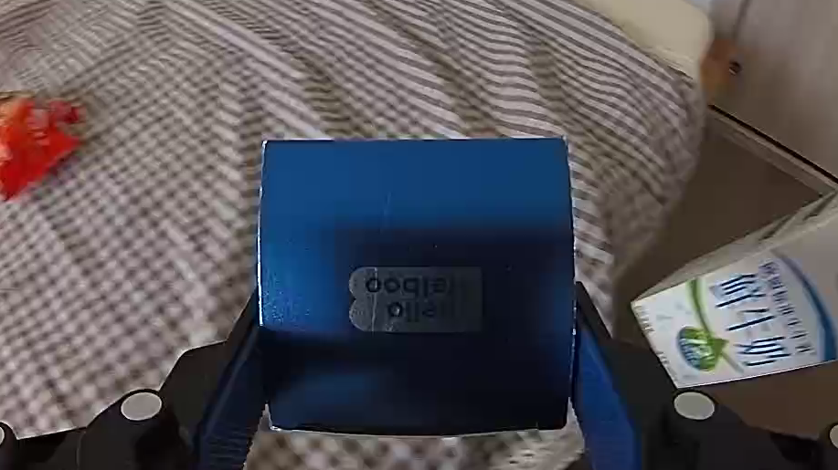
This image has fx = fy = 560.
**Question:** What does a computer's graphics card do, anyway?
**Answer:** It produces the images that are shown on the screen.

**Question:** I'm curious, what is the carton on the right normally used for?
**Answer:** Holding milk

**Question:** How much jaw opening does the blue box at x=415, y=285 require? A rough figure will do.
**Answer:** approx. 0.06 m

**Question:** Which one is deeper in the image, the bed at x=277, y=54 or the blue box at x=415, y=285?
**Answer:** the bed

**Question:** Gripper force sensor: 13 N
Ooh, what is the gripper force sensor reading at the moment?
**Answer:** The gripper force sensor reads 13 N.

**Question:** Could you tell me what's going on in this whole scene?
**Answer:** A gripper is holding a shiny blue box above a checked cloth that looks like bedding. A white carton with Chinese writing is on the right, and something red and crinkled lies on the cloth at the left. Part of a floor and a pale cabinet-like surface can be seen behind.

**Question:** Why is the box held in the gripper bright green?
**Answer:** The box in the gripper is actually blue, not green.

